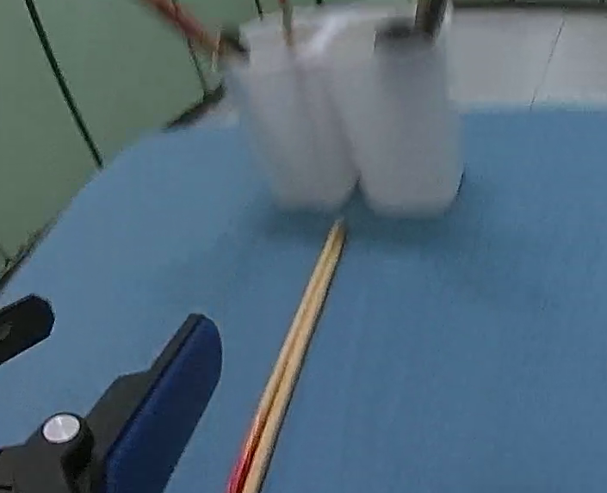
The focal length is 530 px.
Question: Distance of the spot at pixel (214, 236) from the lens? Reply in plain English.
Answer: Close to 38.9cm.

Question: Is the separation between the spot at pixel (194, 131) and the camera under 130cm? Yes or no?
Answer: yes

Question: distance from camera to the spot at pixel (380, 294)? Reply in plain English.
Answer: It's 30.0cm away.

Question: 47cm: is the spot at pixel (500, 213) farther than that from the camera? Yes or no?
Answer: no

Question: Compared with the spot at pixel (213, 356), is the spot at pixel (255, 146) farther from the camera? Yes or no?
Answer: yes

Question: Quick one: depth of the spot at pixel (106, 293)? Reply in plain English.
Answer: Roughly 37.5cm.

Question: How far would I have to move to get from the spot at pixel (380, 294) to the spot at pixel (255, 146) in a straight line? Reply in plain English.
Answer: Roughly 14.2cm in a straight line.

